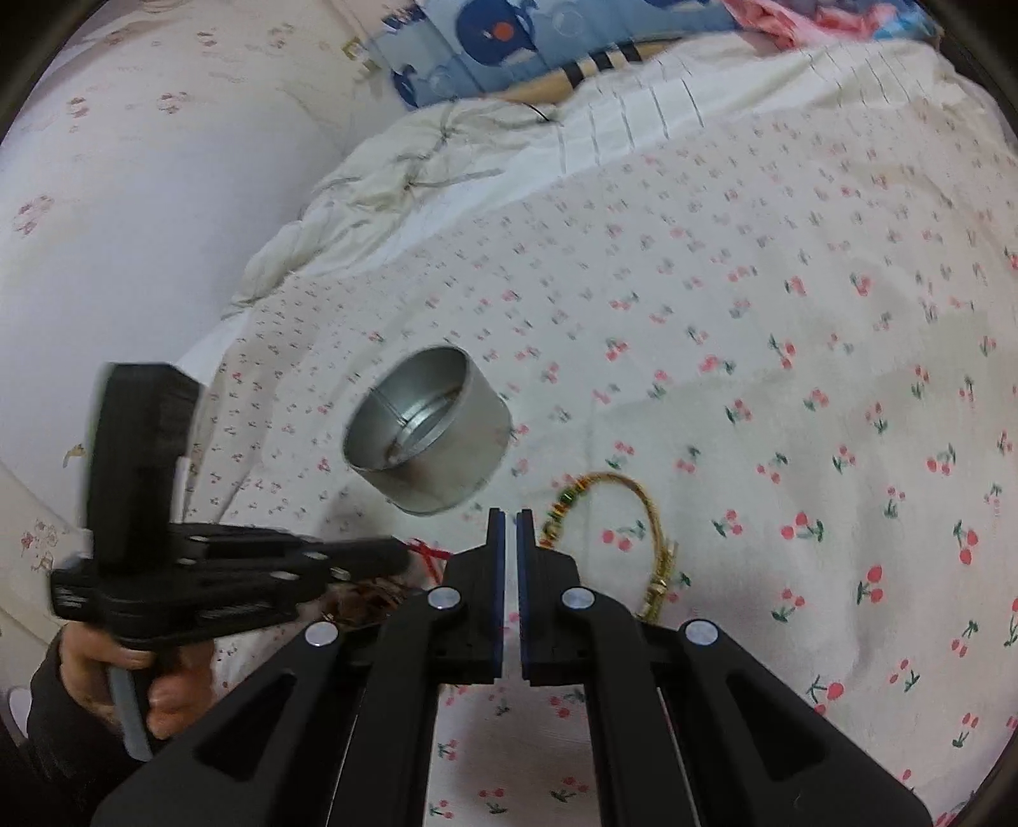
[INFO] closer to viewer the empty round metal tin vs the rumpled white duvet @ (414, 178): empty round metal tin
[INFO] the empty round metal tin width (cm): 9.4
